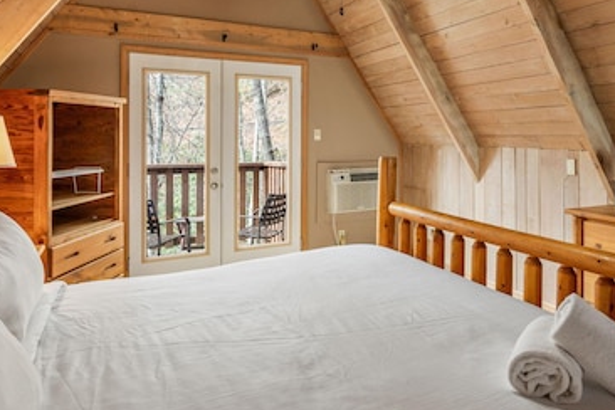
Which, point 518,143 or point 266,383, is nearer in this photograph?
point 266,383

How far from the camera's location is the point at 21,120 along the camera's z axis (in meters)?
3.00

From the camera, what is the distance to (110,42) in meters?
3.94

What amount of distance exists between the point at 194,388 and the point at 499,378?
0.70m

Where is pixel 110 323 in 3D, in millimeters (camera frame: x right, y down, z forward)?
(-578, 345, 1662)

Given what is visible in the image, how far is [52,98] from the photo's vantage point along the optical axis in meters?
2.99

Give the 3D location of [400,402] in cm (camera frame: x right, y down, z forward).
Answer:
(20, 42, 113)

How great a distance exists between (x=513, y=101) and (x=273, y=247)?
7.92 ft

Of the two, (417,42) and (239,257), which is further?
(239,257)

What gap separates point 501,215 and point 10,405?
374 cm

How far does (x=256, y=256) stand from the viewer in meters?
4.66

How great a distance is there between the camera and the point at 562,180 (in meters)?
3.51

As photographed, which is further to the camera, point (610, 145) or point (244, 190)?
point (244, 190)

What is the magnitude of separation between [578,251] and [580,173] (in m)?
2.04

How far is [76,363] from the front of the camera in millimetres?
1387

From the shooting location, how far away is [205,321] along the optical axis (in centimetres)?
165

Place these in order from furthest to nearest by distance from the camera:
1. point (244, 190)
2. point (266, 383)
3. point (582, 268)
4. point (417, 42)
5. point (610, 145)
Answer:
point (244, 190), point (417, 42), point (610, 145), point (582, 268), point (266, 383)

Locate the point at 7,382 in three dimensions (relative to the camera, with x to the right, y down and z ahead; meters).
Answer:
(-0.52, 0.31, 1.02)

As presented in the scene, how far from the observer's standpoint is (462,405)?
109cm

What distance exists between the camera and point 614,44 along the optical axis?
260 cm

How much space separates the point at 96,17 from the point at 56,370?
3181 millimetres

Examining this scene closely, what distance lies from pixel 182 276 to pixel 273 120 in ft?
8.65

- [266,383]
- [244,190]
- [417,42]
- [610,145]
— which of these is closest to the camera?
[266,383]
